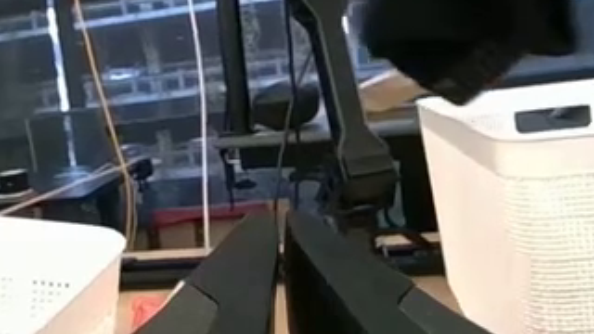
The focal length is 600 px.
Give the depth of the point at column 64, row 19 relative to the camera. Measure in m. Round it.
3.11 m, roughly.
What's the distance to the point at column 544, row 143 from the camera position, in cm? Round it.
Roughly 37 cm.
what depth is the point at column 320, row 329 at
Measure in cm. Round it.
It's roughly 8 cm from the lens.
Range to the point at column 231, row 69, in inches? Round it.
The camera is 48 in from the point at column 231, row 69.
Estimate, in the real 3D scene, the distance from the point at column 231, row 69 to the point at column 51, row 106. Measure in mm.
About 2312 mm apart.
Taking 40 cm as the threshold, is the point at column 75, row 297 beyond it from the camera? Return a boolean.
false
